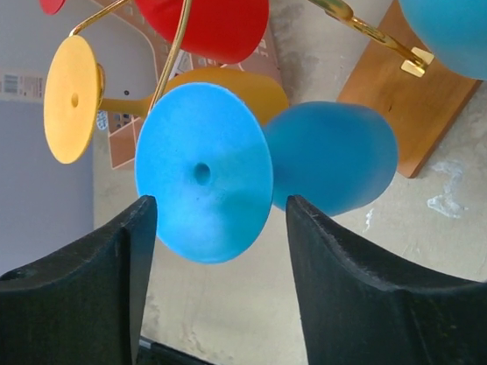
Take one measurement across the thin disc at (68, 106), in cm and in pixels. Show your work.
Actual size ≈ 7.3 cm
Opposite edges: (57, 159), (84, 39)
Size in pixels = √((84 - 57)² + (159 - 39)²) = 123 px
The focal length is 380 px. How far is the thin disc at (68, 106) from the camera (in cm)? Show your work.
Distance = focal length · actual size / size in pixels = 380 · 7.3 / 123 = 22.6 cm
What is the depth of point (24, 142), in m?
0.830
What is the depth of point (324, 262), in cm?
9.4
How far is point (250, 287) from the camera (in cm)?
55.9
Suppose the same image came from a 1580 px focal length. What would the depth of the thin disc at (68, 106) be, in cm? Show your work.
Distance = focal length · actual size / size in pixels = 1580 · 7.3 / 123 = 93.8 cm
